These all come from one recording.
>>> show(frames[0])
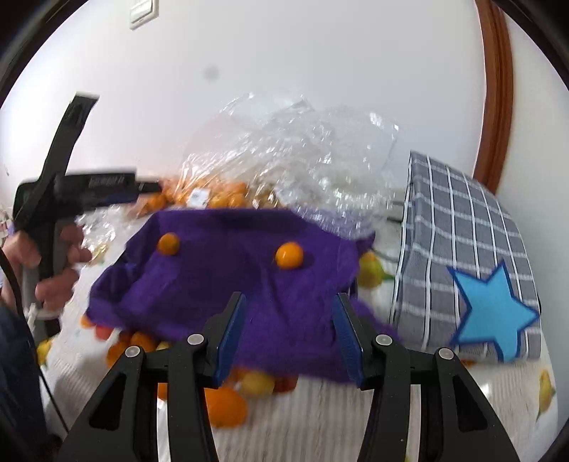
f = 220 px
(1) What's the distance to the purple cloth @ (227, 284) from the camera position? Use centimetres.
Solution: About 25.9 centimetres
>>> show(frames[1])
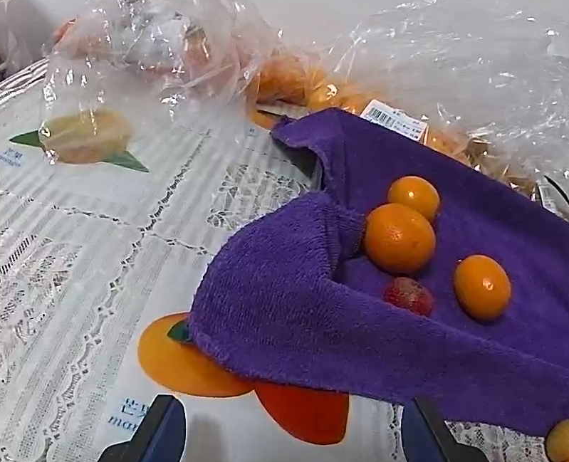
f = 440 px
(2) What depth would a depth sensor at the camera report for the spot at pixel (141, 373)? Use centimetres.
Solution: About 14.1 centimetres
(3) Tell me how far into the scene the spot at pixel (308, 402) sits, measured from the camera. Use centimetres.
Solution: About 15.5 centimetres
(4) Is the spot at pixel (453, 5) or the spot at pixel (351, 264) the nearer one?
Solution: The spot at pixel (351, 264)
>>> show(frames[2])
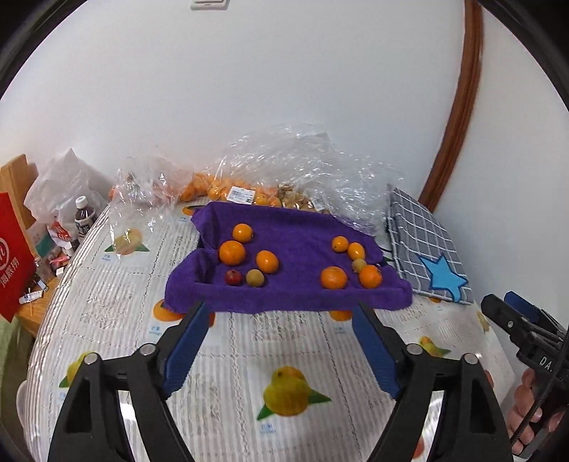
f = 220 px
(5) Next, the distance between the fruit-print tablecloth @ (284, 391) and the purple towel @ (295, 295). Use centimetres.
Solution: About 12.3 centimetres
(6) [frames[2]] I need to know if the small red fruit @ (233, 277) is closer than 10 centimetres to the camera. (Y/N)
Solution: N
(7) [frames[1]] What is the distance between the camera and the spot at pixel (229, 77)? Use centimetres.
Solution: About 32.3 centimetres
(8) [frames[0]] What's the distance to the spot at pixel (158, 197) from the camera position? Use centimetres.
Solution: About 41.7 centimetres
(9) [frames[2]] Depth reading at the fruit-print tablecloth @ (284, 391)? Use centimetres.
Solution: About 20.8 centimetres
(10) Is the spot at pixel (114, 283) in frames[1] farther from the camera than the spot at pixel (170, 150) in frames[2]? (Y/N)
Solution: N
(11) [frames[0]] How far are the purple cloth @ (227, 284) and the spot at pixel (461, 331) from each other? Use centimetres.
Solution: About 27.4 centimetres
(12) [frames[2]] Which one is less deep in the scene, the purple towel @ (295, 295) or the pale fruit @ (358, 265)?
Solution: The purple towel
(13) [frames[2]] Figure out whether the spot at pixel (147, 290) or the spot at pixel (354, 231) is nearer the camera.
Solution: The spot at pixel (147, 290)
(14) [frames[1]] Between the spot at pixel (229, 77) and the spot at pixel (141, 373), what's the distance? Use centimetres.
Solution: About 24.7 centimetres
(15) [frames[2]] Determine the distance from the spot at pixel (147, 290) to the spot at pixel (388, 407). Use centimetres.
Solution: About 36.1 centimetres
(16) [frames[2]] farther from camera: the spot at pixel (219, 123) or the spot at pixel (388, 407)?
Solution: The spot at pixel (219, 123)
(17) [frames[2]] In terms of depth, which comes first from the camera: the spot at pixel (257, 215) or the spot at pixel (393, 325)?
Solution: The spot at pixel (393, 325)
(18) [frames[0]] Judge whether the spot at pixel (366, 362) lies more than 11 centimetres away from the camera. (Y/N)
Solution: N
